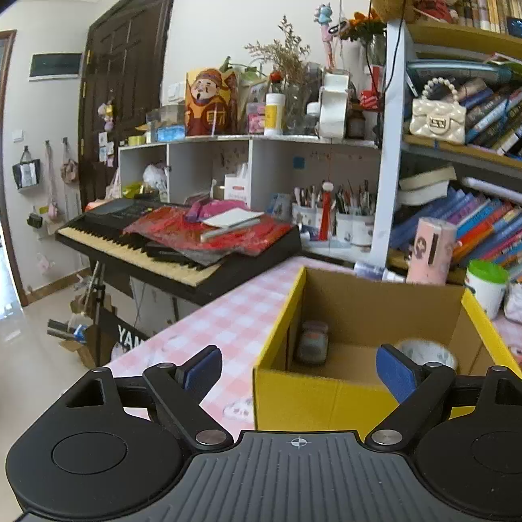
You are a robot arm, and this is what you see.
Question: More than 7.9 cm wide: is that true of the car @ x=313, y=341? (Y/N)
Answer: N.

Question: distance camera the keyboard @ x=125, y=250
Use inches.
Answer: I'd say 27.7 in.

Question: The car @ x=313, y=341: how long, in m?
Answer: I'd guess 0.061 m.

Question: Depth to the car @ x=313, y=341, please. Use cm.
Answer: Maybe 38.0 cm.

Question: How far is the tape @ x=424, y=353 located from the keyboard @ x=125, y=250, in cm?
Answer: The distance is about 73.9 cm.

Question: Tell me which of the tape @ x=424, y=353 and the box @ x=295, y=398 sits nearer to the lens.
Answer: The box sits closer.

